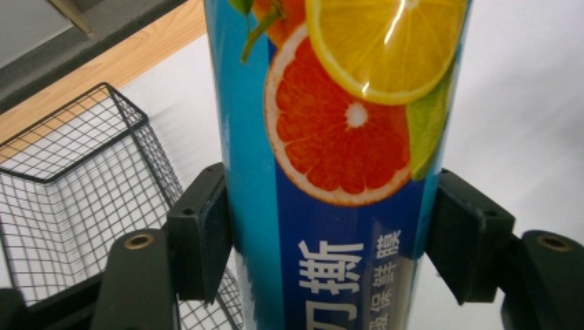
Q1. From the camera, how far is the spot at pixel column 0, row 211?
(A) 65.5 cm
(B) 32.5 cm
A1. (B)

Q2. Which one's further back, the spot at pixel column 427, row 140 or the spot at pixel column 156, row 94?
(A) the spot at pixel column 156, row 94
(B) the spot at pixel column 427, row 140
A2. (A)

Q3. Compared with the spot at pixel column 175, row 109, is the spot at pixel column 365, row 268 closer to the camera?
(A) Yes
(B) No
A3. (A)

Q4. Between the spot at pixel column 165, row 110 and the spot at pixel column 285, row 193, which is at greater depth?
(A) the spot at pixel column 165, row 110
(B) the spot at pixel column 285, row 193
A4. (A)

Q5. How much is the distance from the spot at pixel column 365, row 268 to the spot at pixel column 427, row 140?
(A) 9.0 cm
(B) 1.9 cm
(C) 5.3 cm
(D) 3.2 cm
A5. (D)

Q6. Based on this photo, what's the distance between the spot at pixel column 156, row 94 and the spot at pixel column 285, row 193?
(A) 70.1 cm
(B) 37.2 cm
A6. (B)

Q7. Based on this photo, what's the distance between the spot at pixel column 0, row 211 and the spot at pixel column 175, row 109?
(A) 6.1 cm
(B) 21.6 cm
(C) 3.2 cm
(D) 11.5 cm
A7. (B)

